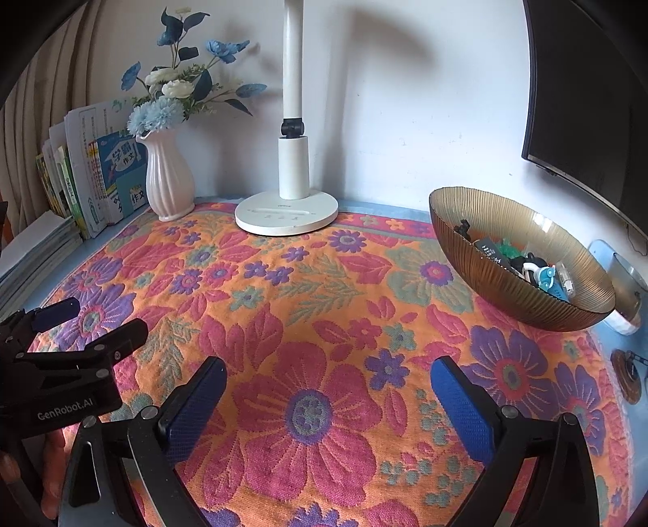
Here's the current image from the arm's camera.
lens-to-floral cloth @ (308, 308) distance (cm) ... 21.7
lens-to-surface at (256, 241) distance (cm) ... 30.9
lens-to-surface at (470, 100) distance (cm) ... 28.5
